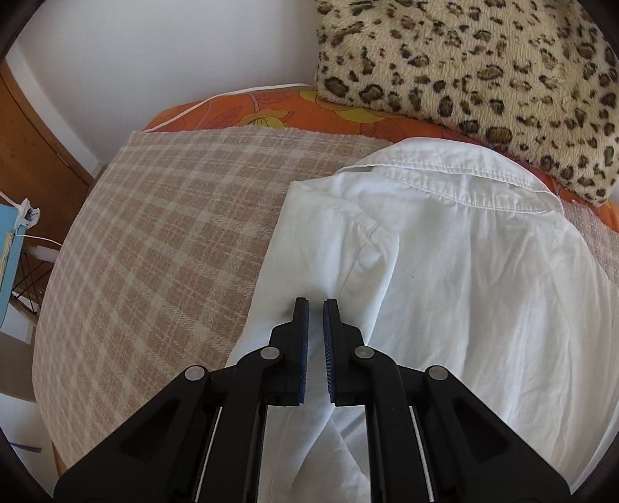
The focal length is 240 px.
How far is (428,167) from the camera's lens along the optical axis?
13.8cm

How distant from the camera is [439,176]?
0.136 meters

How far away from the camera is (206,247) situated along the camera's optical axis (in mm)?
164

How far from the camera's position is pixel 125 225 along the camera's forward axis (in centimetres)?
20.4

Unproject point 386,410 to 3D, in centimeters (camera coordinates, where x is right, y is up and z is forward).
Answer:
(2.0, -4.2, 5.2)

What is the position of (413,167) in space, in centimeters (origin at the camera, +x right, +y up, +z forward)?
(6.7, 5.4, 13.9)

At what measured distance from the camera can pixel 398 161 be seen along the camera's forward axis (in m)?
0.142

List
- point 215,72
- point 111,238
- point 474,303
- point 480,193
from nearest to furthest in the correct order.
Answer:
point 474,303
point 480,193
point 111,238
point 215,72

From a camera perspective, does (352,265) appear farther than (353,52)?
No

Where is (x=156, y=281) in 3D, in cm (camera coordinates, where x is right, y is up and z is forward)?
(-12.0, -2.4, 16.1)

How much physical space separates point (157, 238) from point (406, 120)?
0.252 m

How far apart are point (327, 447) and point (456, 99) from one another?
0.265 meters

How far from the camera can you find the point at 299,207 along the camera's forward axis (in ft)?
0.462

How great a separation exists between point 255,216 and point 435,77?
194mm

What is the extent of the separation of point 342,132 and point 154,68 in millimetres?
466

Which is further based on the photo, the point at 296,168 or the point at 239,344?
the point at 296,168

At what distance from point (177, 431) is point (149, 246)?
18.2 centimetres

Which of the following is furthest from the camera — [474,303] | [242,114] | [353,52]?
[242,114]

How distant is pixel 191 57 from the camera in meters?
0.283

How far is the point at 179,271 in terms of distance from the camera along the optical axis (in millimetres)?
160

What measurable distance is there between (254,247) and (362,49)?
0.650ft

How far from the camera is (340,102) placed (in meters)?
0.215
